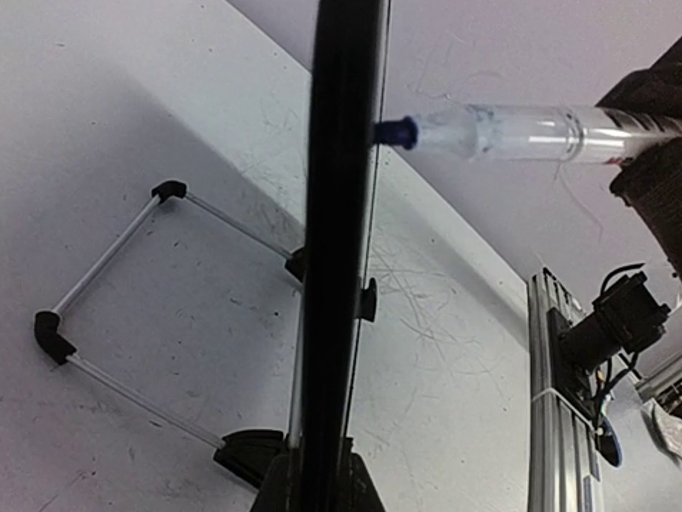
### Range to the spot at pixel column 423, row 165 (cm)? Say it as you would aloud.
Seventy-three centimetres.

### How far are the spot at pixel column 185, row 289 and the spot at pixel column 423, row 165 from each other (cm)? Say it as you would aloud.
Fifty-three centimetres.

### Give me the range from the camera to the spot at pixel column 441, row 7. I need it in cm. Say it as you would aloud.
Sixty-four centimetres.

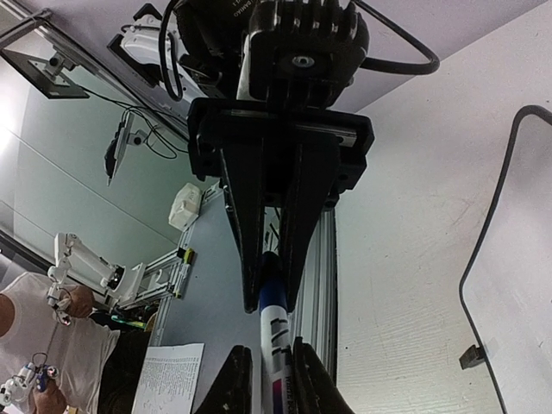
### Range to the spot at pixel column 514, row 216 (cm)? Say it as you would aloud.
Sixteen centimetres.

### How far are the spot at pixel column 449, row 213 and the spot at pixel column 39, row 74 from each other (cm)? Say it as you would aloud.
Eighty-eight centimetres.

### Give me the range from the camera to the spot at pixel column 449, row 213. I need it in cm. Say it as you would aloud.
Thirty-four centimetres.

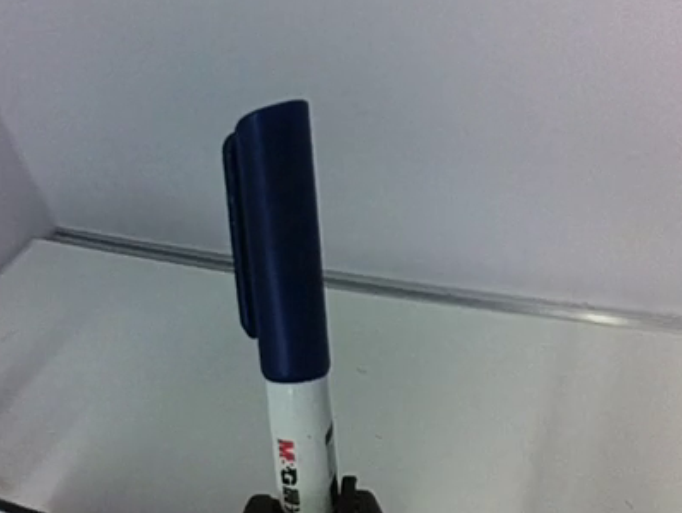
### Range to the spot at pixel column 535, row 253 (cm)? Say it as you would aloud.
Fifty-five centimetres.

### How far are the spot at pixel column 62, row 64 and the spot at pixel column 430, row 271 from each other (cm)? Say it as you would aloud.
Forty-nine centimetres.

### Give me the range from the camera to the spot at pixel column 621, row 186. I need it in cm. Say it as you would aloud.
Forty-six centimetres.

